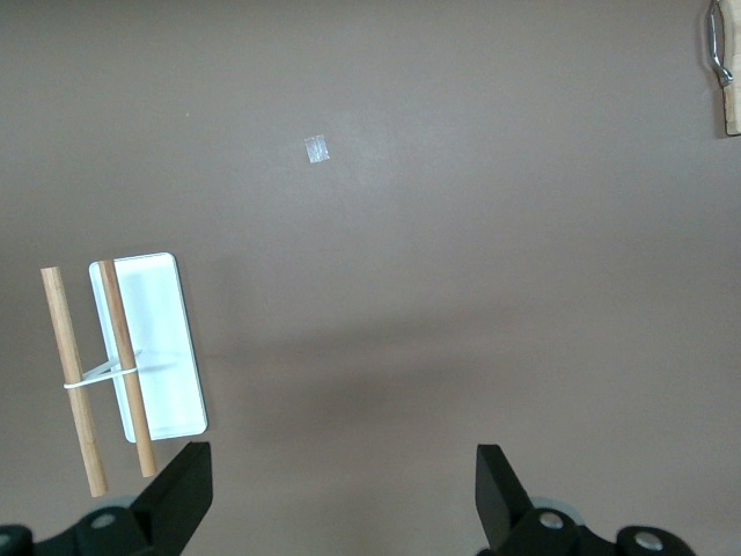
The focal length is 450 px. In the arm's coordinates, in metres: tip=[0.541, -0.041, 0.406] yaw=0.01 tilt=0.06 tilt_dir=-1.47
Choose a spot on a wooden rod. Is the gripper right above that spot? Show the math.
Wooden rod: pixel (50, 275)
Going straight down, the gripper lands at: (364, 283)
Gap right in the image ≈ -0.303 m
Gap up in the image ≈ 0.034 m
Image right, in the arm's axes = (cos(yaw), sin(yaw)) = (cos(0.01), sin(0.01)) = (1.000, 0.010)
Image up, in the arm's axes = (-sin(yaw), cos(yaw)) = (-0.010, 1.000)
Move = gap right * image right + gap up * image up = -0.303 * (1.000, 0.010) + 0.034 * (-0.010, 1.000) = (-0.303, 0.031) m
Target = tip + move = (0.541, -0.041) + (-0.303, 0.031) = (0.238, -0.010) m
Length of the move = sqrt((-0.303)^2 + 0.031^2) = 0.305 m
Lined up (within 0.02 m)? 0.305 >= 0.02, so no
